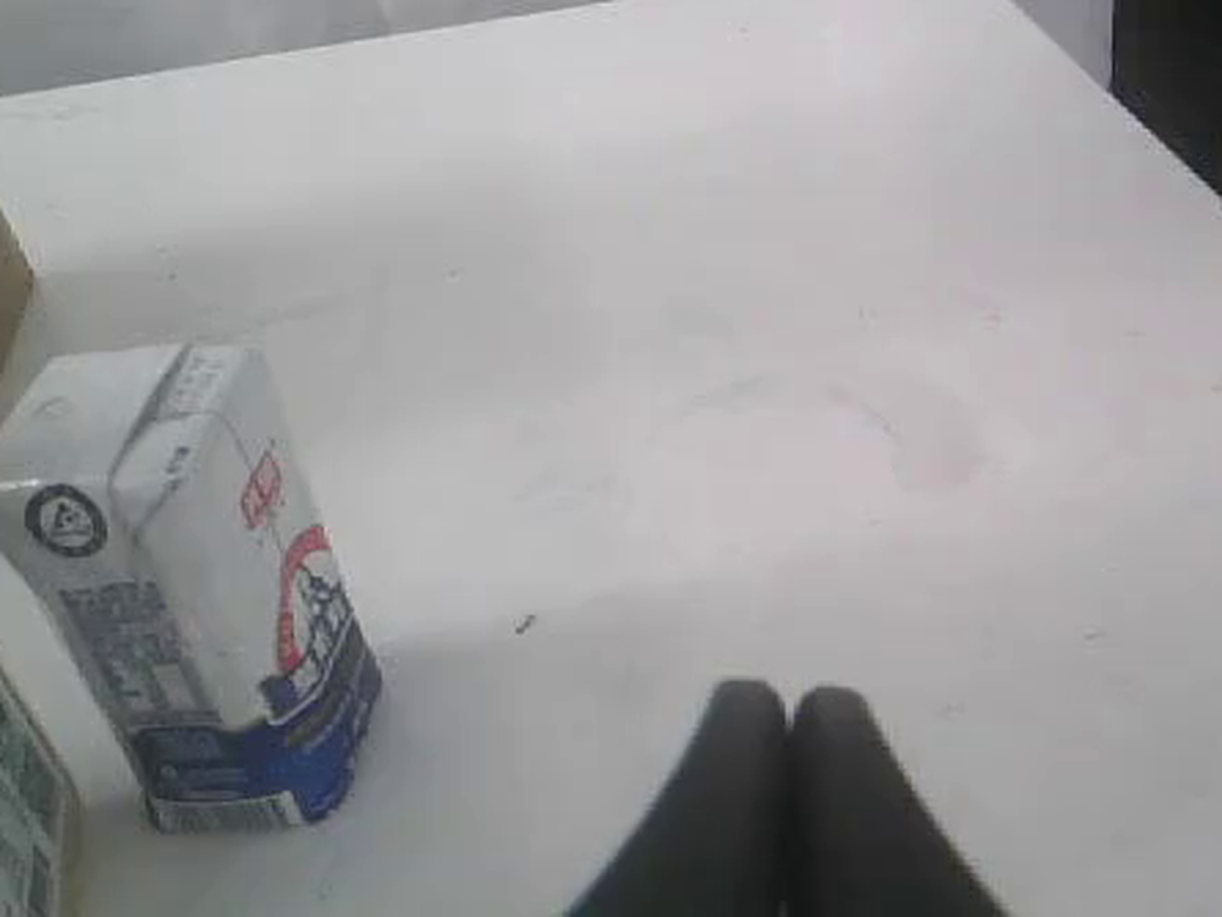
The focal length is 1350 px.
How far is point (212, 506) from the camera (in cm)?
26.1
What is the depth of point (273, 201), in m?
0.56
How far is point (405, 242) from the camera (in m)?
0.52
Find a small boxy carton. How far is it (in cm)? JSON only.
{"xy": [193, 580], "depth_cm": 26.5}
